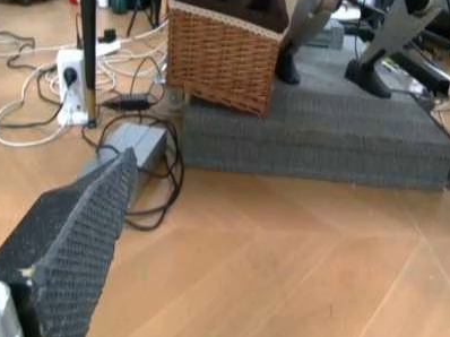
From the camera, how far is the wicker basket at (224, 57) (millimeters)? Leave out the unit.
978
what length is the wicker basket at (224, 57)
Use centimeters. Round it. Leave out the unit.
28
